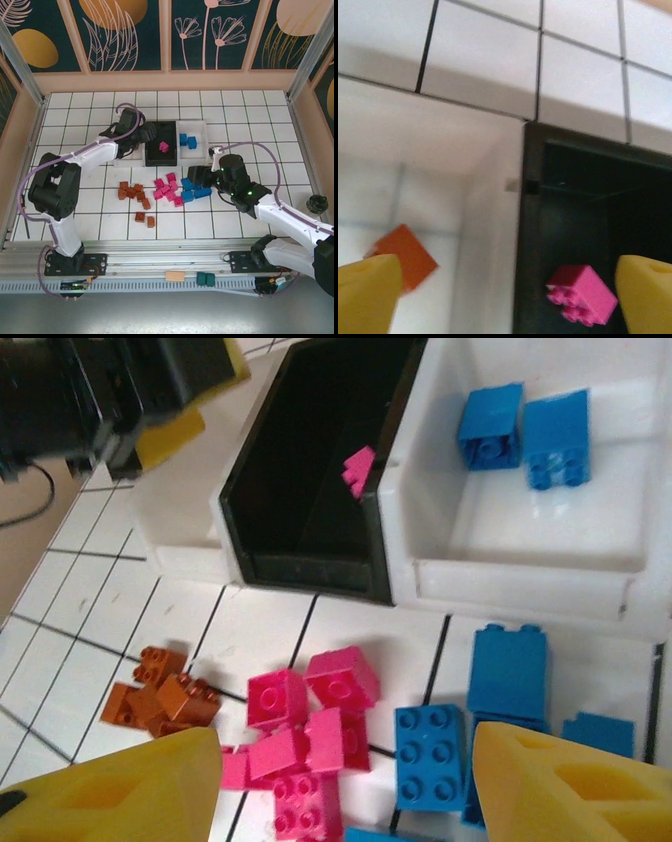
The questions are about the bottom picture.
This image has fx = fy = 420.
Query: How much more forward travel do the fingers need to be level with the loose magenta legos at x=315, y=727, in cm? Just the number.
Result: 9.9
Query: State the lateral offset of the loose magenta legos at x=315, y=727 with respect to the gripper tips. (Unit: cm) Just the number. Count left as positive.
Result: 1.3
